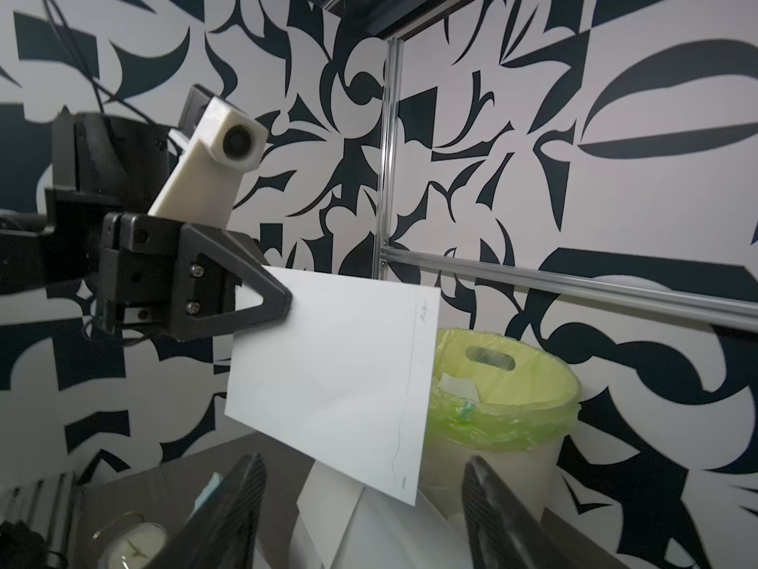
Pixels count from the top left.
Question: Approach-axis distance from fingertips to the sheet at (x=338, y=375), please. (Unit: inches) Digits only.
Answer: 2.5

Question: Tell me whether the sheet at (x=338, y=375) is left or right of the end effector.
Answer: left

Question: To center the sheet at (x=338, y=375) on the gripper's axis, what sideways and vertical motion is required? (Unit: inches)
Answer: 0.7 left, 0.9 down

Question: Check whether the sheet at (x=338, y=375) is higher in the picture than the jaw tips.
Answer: yes

